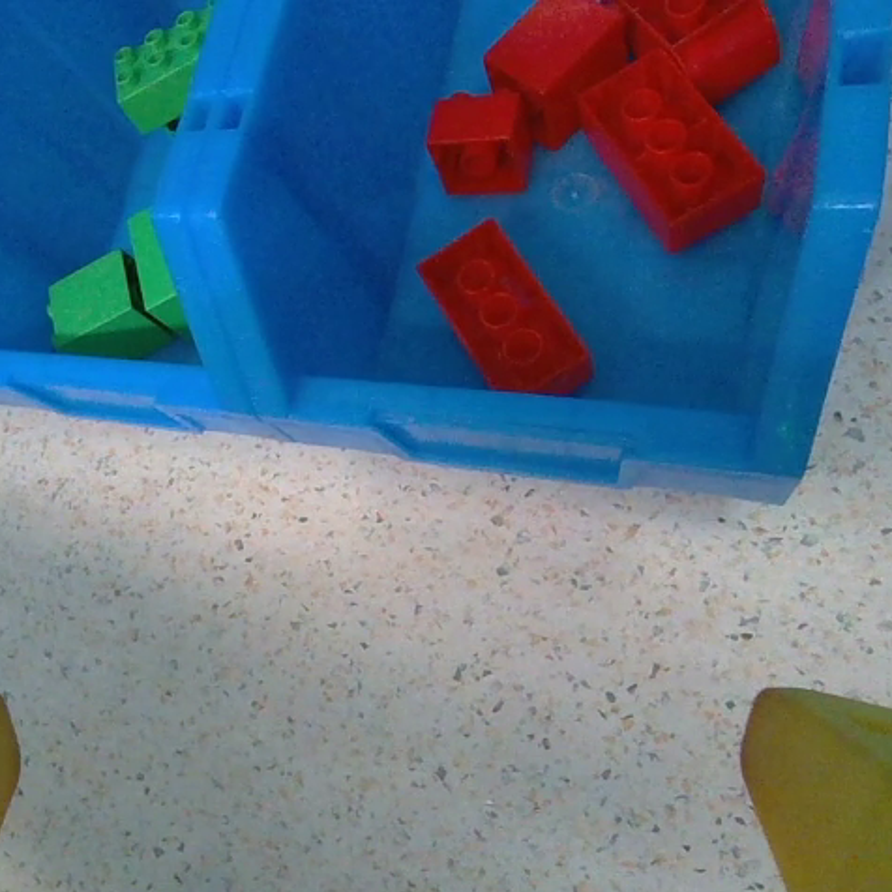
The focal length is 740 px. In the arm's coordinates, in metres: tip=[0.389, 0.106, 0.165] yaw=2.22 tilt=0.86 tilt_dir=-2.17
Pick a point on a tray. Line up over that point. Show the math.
Tray: pixel (514, 441)
Spot straight below the gripper: (543, 721)
Error right in the picture ≈ 0.005 m (as if seen from straight overhead; perspective puts the point's pixel left of the landing spot)
Error up in the picture ≈ 0.074 m
Picture right, in the arm's axes = (cos(yaw), sin(yaw)) = (cos(2.22), sin(2.22)) = (-0.605, 0.797)
Picture up, in the arm's axes = (-sin(yaw), cos(yaw)) = (-0.797, -0.605)
Move = error right * picture right + error up * picture up = 0.005 * (-0.605, 0.797) + 0.074 * (-0.797, -0.605) = (-0.062, -0.041) m
Goal = tip + move = (0.389, 0.106) + (-0.062, -0.041) = (0.327, 0.065) m
Length of the move = sqrt((-0.062)^2 + (-0.041)^2) = 0.074 m
Lined up already (within 0.02 m)? 0.074 >= 0.02, so no
